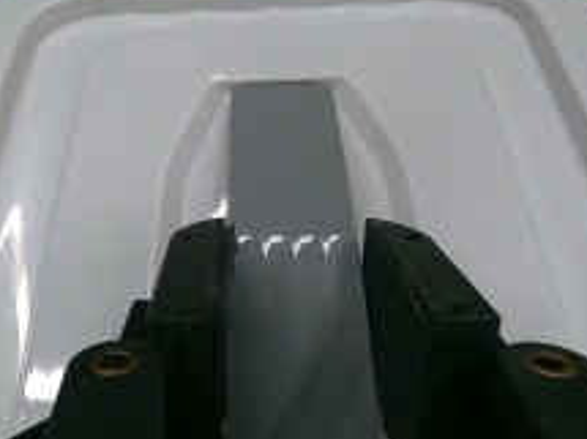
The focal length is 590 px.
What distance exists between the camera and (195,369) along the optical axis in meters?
0.073

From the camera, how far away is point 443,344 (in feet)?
0.239

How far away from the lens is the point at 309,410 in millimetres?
86

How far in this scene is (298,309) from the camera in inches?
3.75

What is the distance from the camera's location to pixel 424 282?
81 millimetres

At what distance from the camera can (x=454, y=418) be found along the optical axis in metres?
0.076

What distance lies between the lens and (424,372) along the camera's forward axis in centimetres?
7.4

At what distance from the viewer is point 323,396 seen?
8.7 cm
